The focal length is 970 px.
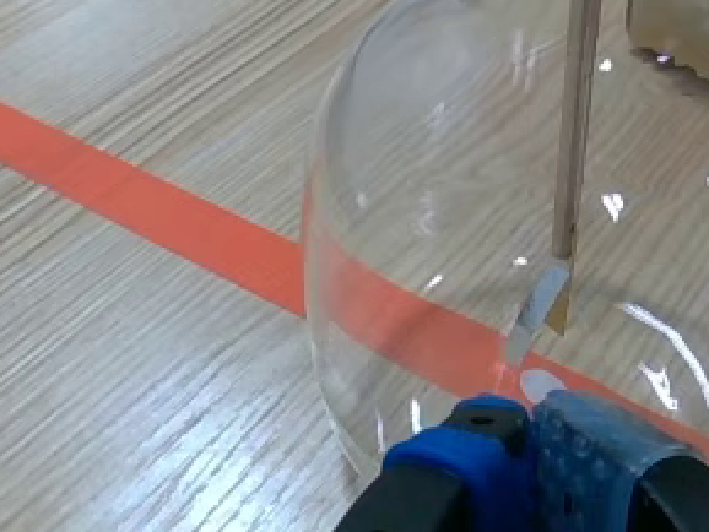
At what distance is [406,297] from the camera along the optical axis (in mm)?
154

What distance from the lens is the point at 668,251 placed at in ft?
0.47

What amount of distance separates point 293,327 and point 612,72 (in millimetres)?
118

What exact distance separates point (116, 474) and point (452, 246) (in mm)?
97

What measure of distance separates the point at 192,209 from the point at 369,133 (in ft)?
0.41

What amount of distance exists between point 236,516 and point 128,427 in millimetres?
35

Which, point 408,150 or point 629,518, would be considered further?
point 408,150

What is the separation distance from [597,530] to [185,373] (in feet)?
0.42

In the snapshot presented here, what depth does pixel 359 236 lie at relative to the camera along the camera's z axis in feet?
0.51

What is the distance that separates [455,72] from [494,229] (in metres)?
0.02

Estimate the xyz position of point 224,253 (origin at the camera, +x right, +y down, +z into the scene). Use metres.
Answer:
(-0.033, -0.003, 0.253)

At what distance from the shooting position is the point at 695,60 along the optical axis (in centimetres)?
13.5

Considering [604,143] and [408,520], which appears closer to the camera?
[408,520]

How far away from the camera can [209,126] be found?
0.29m

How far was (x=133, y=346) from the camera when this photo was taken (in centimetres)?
23.1

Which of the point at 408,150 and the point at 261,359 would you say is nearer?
the point at 408,150

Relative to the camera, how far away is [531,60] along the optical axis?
132mm

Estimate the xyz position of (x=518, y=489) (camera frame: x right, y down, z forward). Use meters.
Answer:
(0.022, 0.030, 0.125)

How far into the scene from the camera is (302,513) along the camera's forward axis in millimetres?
192

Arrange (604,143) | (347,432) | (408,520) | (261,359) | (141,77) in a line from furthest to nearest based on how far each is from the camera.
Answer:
(141,77)
(261,359)
(347,432)
(604,143)
(408,520)

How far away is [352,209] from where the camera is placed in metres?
0.15

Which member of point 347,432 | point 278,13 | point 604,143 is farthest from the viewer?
point 278,13

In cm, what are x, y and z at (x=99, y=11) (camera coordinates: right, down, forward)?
(-8.5, -8.4, 34.8)
